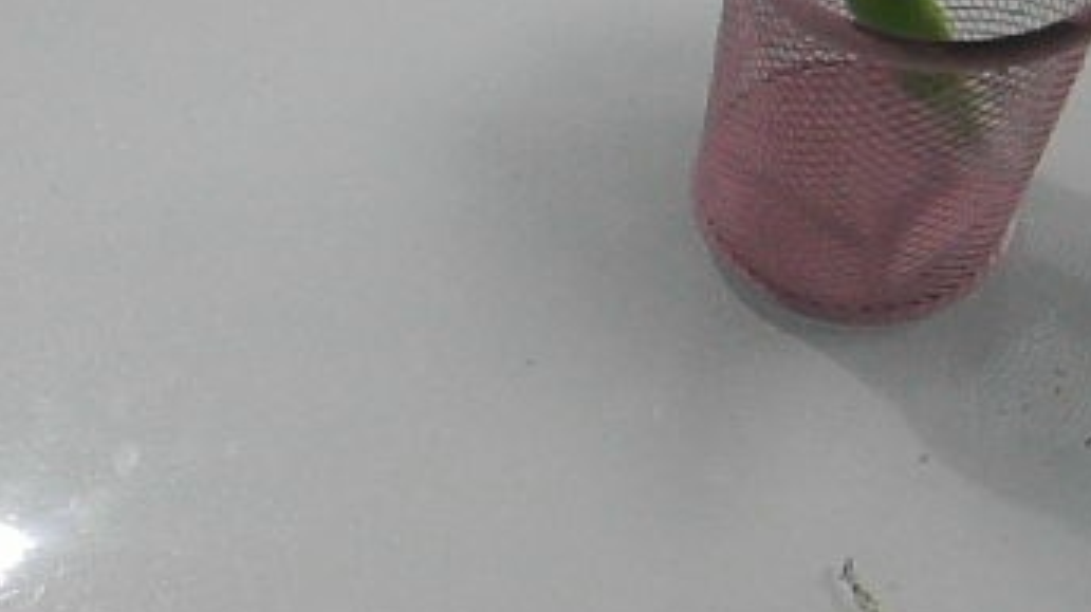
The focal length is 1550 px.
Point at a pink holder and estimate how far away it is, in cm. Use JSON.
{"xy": [864, 172], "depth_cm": 33.7}
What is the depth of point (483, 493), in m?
0.36
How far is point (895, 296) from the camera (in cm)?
37.4
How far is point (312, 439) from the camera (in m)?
0.37
